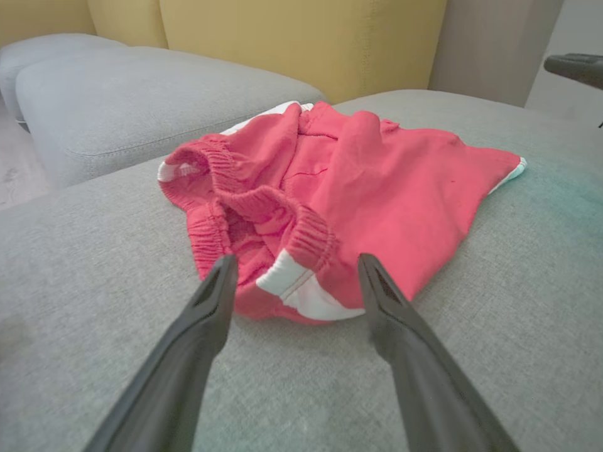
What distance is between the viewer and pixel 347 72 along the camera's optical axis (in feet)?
2.376

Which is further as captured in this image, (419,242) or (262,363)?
(419,242)

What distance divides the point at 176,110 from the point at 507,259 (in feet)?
1.786

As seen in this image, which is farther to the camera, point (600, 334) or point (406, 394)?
point (600, 334)

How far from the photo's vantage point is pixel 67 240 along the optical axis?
20.7 centimetres

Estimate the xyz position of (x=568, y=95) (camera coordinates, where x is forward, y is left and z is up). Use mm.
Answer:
(893, -779, 381)

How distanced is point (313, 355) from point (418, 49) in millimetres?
846

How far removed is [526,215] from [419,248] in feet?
0.409

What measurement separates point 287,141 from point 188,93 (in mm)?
430

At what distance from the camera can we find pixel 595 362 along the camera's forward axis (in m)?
0.152

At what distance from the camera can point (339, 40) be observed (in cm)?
70.2

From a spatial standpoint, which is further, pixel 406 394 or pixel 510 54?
pixel 510 54

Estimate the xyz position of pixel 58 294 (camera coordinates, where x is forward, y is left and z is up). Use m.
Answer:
(0.166, 0.137, -0.039)

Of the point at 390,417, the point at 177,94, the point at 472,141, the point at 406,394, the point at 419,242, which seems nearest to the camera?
the point at 406,394

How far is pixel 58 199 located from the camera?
0.894ft

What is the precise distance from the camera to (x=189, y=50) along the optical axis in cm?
123.6

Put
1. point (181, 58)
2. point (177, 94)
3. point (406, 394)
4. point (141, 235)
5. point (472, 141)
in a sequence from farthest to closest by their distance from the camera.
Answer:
1. point (181, 58)
2. point (177, 94)
3. point (472, 141)
4. point (141, 235)
5. point (406, 394)

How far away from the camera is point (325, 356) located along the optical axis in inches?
5.60

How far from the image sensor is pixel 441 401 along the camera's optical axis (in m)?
0.061

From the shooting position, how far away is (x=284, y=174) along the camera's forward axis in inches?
9.78

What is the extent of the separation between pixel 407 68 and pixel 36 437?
89.4 cm

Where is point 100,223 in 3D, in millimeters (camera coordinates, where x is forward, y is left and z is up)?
(224, 149, 2)

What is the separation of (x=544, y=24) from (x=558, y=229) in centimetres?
88.2
